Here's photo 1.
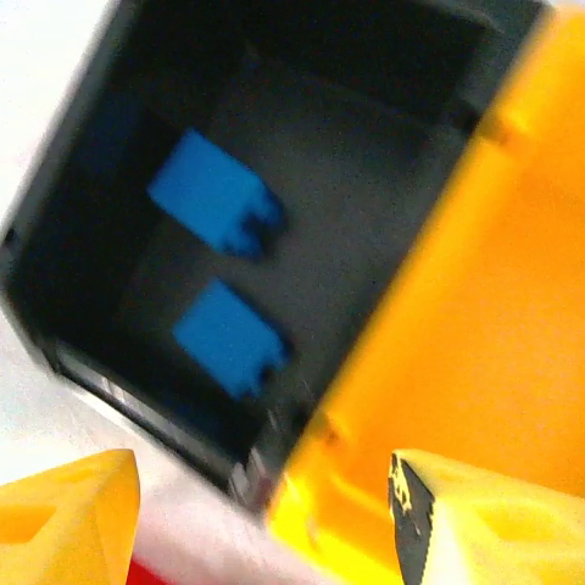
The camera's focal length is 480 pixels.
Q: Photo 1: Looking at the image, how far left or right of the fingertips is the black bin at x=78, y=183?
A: Left 6.4 centimetres
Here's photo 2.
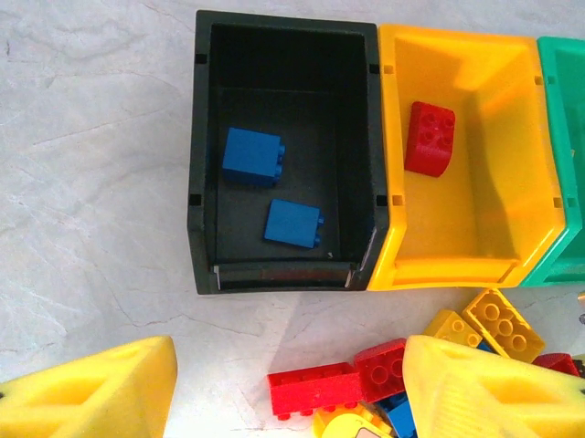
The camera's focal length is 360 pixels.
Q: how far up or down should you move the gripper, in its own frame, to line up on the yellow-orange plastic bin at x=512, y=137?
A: Up 1.1 centimetres
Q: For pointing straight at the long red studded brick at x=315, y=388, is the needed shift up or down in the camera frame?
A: Down
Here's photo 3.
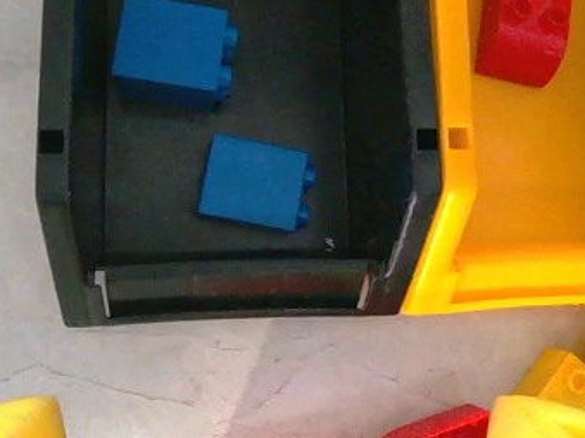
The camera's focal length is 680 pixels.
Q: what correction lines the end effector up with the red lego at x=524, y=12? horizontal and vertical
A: Right 10.5 centimetres and up 1.1 centimetres
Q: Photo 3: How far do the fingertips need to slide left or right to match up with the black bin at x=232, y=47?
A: Left 1.5 centimetres
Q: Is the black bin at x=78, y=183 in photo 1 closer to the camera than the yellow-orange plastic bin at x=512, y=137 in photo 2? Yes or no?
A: Yes
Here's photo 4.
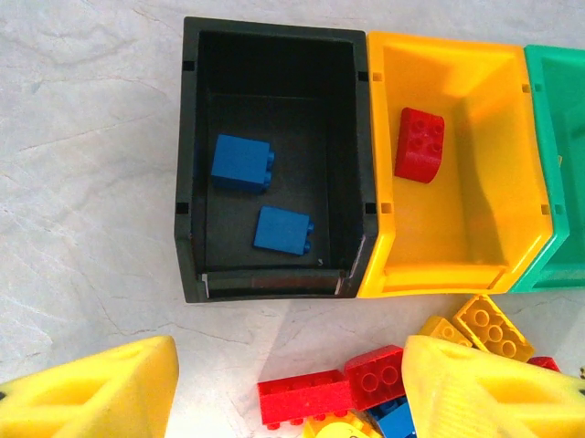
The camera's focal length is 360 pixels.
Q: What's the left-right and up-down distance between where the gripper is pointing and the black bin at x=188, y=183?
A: Left 5.8 centimetres and up 0.1 centimetres
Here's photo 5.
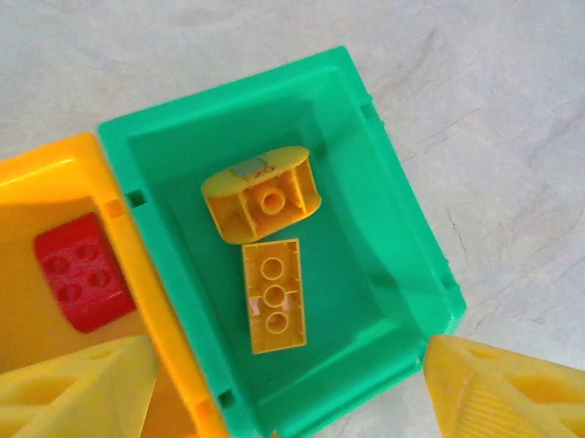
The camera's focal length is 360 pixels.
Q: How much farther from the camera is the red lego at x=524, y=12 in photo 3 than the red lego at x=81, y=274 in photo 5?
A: 9.1 centimetres
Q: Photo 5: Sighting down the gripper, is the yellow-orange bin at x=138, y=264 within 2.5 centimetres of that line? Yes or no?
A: No
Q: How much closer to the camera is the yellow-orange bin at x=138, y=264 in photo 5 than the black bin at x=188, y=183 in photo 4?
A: 6.3 centimetres
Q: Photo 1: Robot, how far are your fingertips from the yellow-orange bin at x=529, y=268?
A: 14.5 centimetres
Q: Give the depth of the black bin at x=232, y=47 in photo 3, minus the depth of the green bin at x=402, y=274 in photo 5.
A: 6.2 centimetres
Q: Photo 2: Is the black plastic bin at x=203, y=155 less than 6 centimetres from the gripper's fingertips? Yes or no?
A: No
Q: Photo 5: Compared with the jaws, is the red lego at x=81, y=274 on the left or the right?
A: Left
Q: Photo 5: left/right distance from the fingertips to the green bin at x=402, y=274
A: Right 6.2 centimetres
